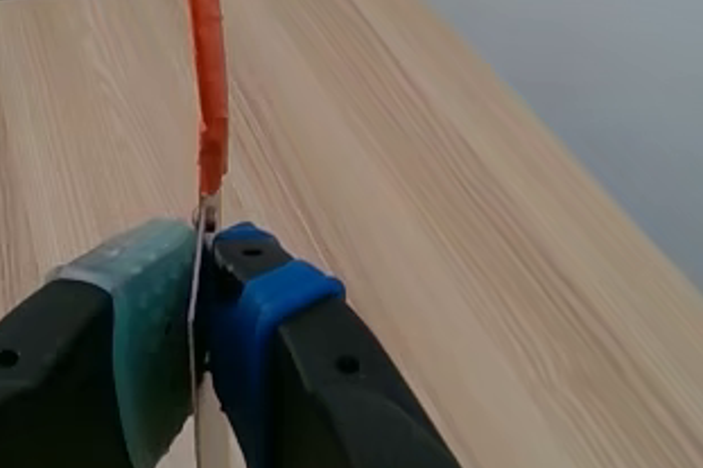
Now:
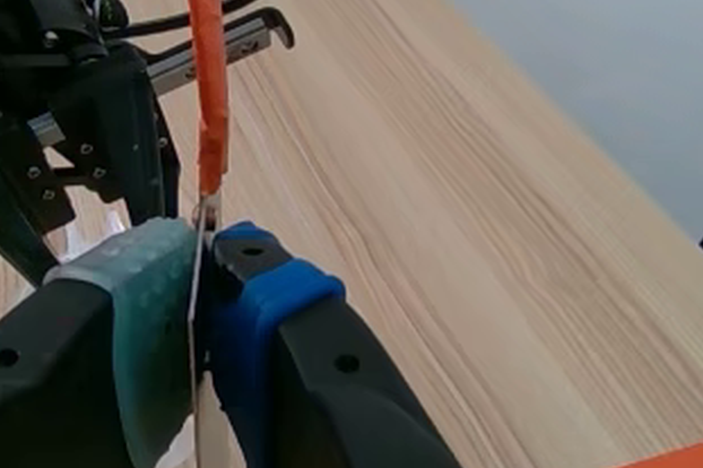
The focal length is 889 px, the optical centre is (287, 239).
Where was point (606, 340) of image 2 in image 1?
[638, 451]
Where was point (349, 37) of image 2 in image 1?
[353, 85]
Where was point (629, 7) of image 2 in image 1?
[648, 28]
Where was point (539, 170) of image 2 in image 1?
[560, 243]
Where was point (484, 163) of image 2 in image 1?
[501, 236]
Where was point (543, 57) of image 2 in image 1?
[556, 78]
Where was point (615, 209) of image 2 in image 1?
[643, 287]
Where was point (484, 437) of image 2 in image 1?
out of view
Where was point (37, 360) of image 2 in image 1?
on the gripper
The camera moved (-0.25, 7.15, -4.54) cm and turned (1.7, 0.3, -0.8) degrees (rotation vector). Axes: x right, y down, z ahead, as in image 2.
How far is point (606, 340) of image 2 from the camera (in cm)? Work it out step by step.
Same point in image 1: (638, 451)
Lens distortion: small
With the camera's turn undone = (638, 451) rotated by (-1.7, -0.3, 0.8) degrees = (632, 484)
Shift in y = 484 − 340 = 144 px
Pixels from centre = 484 − 239 = 245 px
Depth = (focal length × move down − pixels from centre × move ahead) / shift = (889 × 7.15 − 245 × (-4.54)) / 144 = (6356.35 − (-1112.3)) / 144 = 7468.65 / 144 = 51.9 cm
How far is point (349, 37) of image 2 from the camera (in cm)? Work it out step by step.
Same point in image 1: (353, 85)
Lens distortion: small
With the camera's turn undone = (353, 85) rotated by (-1.7, -0.3, 0.8) degrees = (350, 113)
Shift in y = 113 − 37 = 76 px
Pixels from centre = 113 − 239 = -126 px
Depth = (focal length × move down − pixels from centre × move ahead) / shift = (889 × 7.15 − (-126) × (-4.54)) / 76 = (6356.35 − 572.04) / 76 = 5784.31 / 76 = 76.1 cm
